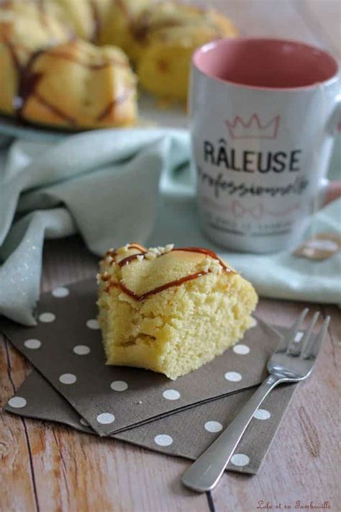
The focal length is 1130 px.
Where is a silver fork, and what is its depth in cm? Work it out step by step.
Position in the image: (280, 371)
Endpoints: (191, 488), (327, 317)
Apparent span = √((327 − 191)² + (488 − 317)²) = 218 px
Physical span ≈ 10.8 cm
Distance = focal length × physical span ÷ apparent span = 1130 × 10.8 ÷ 218 = 56.0 cm
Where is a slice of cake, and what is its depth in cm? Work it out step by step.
Position in the image: (170, 307)
Endpoints: (98, 304), (253, 308)
Apparent span = √((253 − 98)² + (308 − 304)²) = 155 px
Physical span ≈ 8.0 cm
Distance = focal length × physical span ÷ apparent span = 1130 × 8.0 ÷ 155 = 58.3 cm
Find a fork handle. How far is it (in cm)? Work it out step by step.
Position in the image: (225, 443)
Endpoints: (192, 487), (275, 376)
Apparent span = √((275 − 192)² + (487 − 376)²) = 139 px
Physical span ≈ 6.4 cm
Distance = focal length × physical span ÷ apparent span = 1130 × 6.4 ÷ 139 = 52.0 cm
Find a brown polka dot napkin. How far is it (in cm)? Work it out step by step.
Position in the image: (173, 426)
Endpoints: (7, 405), (275, 433)
Apparent span = √((275 − 7)² + (433 − 405)²) = 269 px
Physical span ≈ 13.0 cm
Distance = focal length × physical span ÷ apparent span = 1130 × 13.0 ÷ 269 = 54.6 cm
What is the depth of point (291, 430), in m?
0.549
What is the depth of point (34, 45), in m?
0.801
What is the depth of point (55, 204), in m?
0.692
